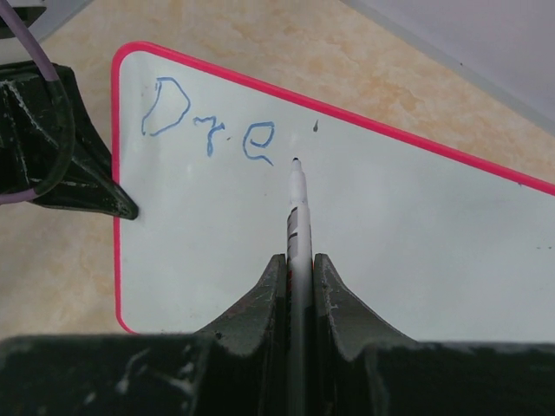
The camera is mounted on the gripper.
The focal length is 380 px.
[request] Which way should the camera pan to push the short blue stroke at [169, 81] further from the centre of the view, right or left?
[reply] right
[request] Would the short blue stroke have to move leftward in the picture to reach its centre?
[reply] no
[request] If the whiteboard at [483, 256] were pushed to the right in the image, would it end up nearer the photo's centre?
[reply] no
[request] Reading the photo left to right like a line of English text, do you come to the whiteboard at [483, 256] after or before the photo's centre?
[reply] after
